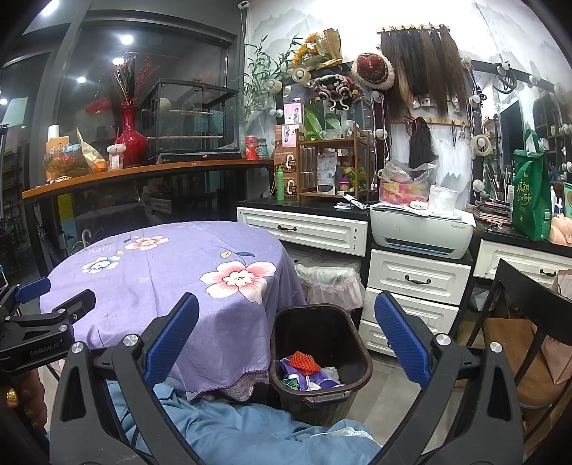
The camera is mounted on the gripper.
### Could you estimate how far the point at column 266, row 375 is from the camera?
Around 37.7 cm

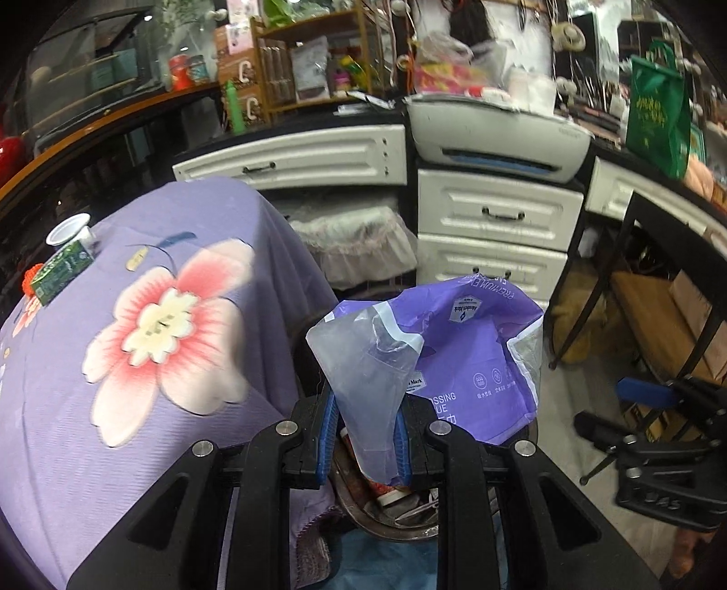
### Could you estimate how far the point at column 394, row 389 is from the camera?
Around 9.4 cm

